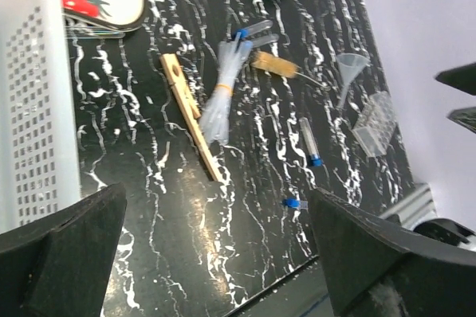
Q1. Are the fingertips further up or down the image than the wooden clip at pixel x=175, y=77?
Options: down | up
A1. down

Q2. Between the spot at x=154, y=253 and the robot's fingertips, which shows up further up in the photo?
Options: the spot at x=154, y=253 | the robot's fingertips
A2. the robot's fingertips

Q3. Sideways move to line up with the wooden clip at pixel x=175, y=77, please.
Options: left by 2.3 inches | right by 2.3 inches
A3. left by 2.3 inches

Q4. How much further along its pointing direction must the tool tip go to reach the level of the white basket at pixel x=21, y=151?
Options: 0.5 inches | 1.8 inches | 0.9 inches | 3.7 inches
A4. 3.7 inches

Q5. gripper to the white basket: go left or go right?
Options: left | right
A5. left

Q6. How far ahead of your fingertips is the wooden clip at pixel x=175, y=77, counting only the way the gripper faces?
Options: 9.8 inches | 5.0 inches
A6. 9.8 inches

